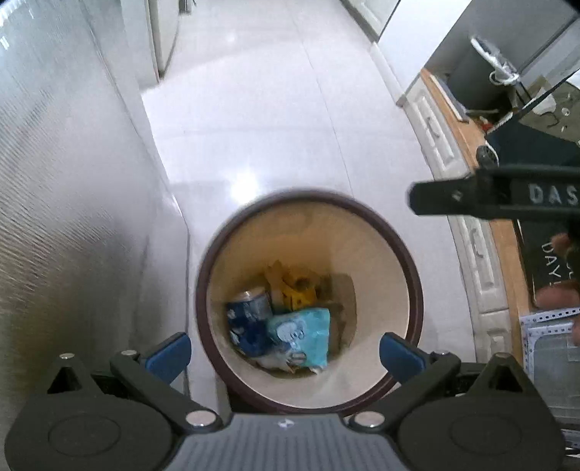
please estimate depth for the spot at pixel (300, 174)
The range from the camera to the spot at pixel (300, 174) is 927 mm.
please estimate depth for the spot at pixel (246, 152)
The range from the camera to the spot at pixel (246, 152) is 918 mm.
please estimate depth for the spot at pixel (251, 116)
The range from the camera to the spot at pixel (251, 116) is 976 mm.
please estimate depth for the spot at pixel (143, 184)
The range from the camera to the spot at pixel (143, 184) is 369 mm.
